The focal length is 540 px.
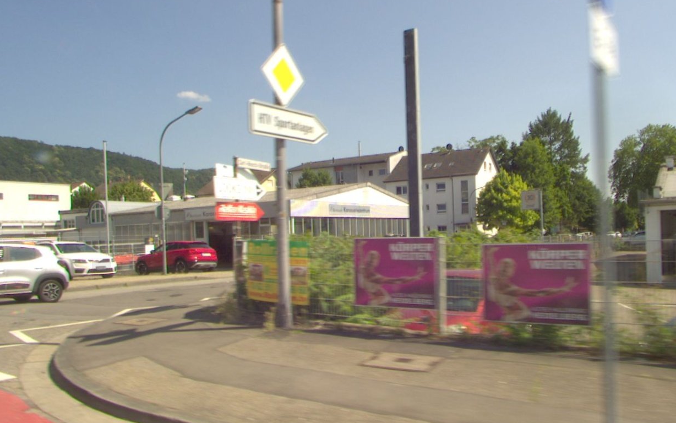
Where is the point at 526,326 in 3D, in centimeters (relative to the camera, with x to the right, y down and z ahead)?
(206, 120, 572)

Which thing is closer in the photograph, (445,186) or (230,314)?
(230,314)

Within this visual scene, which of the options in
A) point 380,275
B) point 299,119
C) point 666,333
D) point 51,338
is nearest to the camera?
point 666,333

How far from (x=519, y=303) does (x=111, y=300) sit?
11.0 m

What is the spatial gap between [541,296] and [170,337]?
180 inches

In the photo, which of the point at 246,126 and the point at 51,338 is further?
the point at 51,338

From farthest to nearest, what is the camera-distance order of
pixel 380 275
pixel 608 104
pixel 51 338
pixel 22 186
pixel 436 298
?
pixel 22 186
pixel 51 338
pixel 380 275
pixel 436 298
pixel 608 104

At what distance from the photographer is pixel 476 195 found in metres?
67.7

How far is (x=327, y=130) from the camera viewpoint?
7965 millimetres

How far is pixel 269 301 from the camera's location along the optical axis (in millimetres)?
7876

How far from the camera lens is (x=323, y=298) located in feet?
24.6

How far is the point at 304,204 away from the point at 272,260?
1224 inches

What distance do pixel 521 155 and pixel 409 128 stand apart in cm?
6725

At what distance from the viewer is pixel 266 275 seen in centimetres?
783

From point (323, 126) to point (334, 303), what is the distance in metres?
2.44

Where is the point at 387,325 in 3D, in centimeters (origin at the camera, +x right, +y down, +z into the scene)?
(75, 162, 792)

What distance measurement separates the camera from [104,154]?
26.0 metres

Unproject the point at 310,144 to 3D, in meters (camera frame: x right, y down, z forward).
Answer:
(-0.38, -0.93, 7.83)

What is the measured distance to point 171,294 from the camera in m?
14.8

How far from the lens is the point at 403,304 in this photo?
21.6 feet

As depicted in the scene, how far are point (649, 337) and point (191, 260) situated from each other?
21262 mm

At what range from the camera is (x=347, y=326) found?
695cm

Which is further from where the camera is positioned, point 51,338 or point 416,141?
point 416,141
